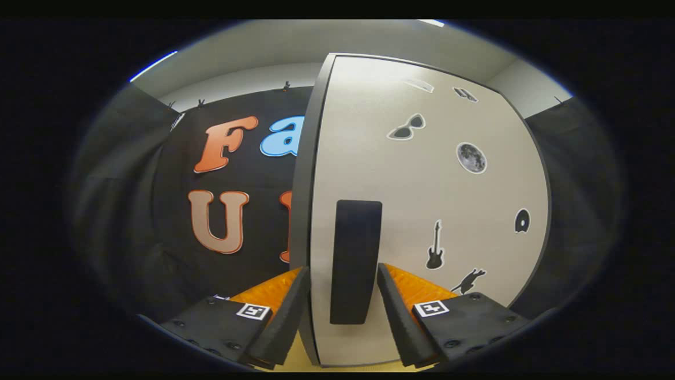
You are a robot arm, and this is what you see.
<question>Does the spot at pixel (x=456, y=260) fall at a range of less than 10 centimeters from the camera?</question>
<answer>No.</answer>
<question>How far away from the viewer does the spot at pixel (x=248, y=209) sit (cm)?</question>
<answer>Its depth is about 67.5 centimeters.</answer>
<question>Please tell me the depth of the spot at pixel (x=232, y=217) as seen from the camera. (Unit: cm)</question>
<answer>The depth is 66.1 centimeters.</answer>
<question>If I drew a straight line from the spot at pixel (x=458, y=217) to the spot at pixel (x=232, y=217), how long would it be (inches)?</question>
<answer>I get 29.2 inches.</answer>
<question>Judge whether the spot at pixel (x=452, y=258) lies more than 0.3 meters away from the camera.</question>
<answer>No.</answer>
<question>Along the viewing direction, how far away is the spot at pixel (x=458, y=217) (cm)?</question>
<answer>The camera is 15.6 centimeters from the spot at pixel (x=458, y=217).</answer>
